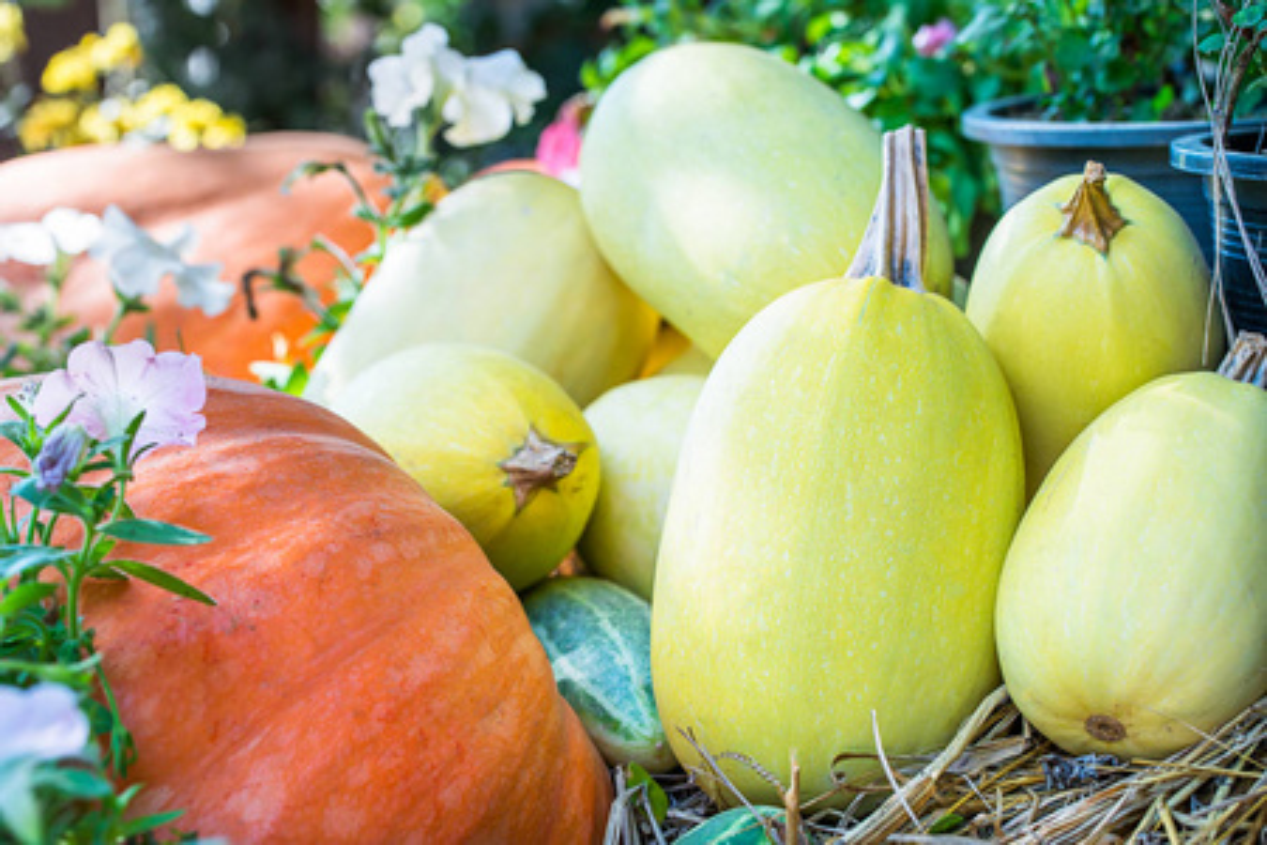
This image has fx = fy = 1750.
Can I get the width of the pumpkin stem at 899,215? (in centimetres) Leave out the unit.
2.6
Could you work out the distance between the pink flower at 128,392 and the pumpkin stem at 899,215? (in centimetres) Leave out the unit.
35.7
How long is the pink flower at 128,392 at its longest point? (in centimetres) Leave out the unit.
6.2
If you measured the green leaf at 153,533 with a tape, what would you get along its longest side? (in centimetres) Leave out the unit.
3.8
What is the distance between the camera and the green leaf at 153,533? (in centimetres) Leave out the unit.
61.5
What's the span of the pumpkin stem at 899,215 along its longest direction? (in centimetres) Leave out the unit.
7.1
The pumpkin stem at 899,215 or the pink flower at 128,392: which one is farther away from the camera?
pumpkin stem
